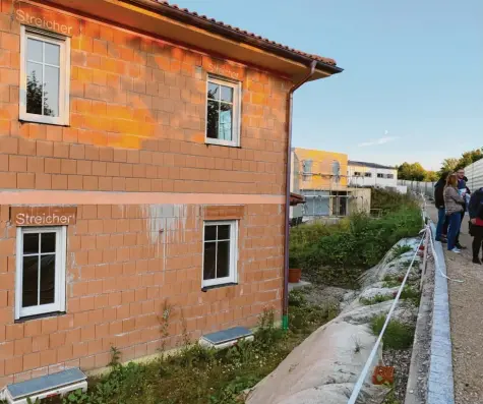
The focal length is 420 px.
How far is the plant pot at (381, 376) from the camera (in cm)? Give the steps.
Edge pixels: (372, 375), (394, 375)
Actual size ≈ 19.9 cm
Apparent size = 394 - 372 = 22 px
Depth = focal length × actual size / apparent size = 420 × 19.9 / 22 = 379.9 cm
